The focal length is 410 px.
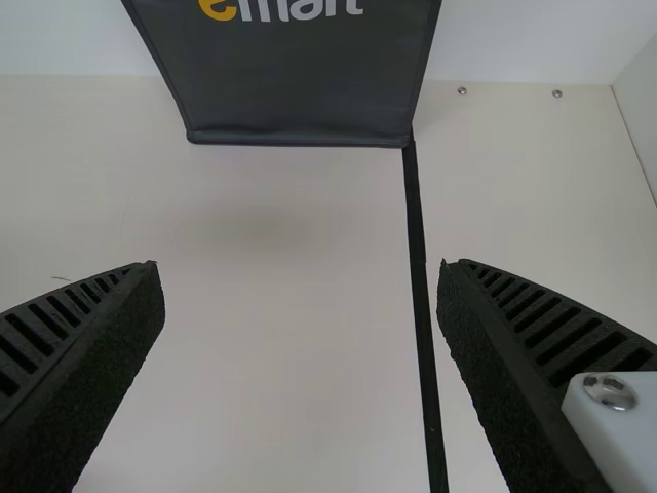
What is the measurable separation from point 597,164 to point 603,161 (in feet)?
0.033

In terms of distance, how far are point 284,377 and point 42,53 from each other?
555 mm

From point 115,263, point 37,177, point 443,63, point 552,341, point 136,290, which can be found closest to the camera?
point 552,341

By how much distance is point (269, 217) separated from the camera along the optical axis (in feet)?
1.615

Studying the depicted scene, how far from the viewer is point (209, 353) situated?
0.422 m

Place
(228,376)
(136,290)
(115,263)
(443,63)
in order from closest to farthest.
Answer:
(136,290) → (228,376) → (115,263) → (443,63)

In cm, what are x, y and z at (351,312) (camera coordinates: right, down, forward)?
(2.4, 7.3, 44.3)

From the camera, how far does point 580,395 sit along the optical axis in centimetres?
6.2

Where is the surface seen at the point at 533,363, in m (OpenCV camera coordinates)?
(0.038, 0.022, 0.075)

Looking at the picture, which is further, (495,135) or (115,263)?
(495,135)

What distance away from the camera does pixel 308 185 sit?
51.2cm

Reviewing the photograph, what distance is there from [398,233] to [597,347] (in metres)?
0.413

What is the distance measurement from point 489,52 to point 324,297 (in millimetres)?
407

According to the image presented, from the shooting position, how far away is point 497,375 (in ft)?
0.255

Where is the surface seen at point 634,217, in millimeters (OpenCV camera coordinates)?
(383, -36, 500)

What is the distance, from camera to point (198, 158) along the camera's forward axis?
20.76 inches

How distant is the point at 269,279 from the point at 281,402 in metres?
0.132

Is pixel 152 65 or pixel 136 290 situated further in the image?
pixel 152 65

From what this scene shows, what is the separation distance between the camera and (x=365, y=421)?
0.396 meters

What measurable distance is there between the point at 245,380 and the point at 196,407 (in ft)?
0.176

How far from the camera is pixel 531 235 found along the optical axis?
486 millimetres

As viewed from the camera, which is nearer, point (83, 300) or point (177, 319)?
point (83, 300)

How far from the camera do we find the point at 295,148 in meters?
0.536
